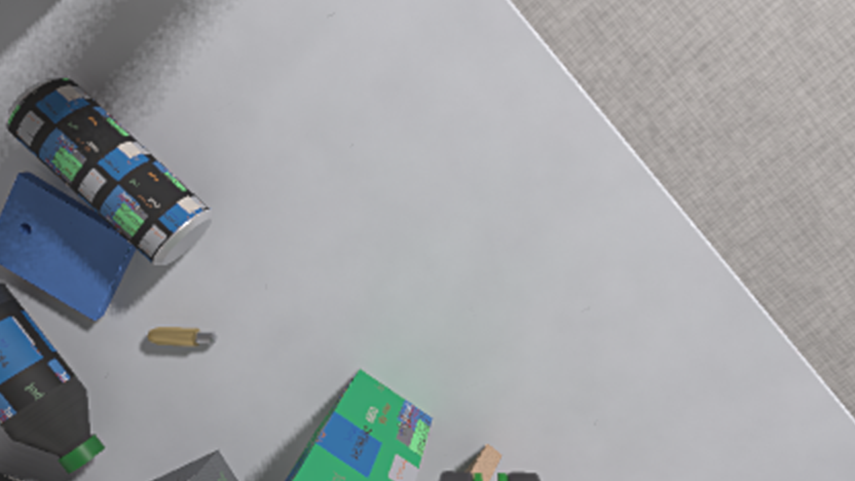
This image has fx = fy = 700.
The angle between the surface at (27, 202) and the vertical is 90 deg.
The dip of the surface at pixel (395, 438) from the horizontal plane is 90 deg.
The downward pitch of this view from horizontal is 76 deg.
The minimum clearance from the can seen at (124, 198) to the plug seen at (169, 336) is 5.5 centimeters.
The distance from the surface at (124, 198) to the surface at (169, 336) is 11.4 centimeters.
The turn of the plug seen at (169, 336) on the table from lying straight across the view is 0 deg.
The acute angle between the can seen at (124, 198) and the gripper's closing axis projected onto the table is 44 deg.
